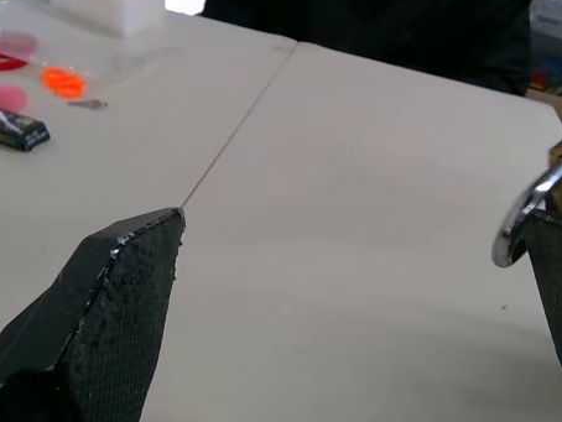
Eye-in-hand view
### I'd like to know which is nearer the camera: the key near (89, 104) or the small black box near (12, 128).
the small black box

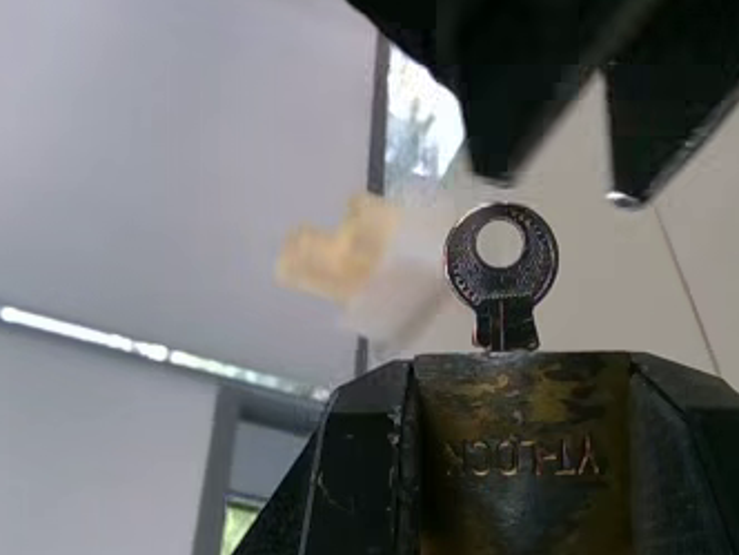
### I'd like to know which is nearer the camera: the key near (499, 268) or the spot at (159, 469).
the key near (499, 268)

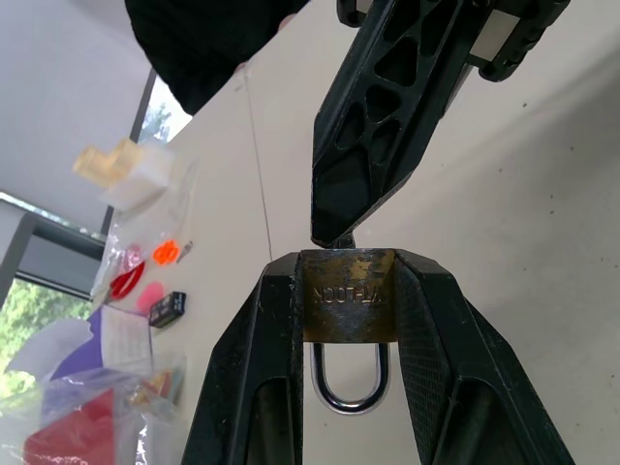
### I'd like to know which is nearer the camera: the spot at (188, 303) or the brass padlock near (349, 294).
the brass padlock near (349, 294)

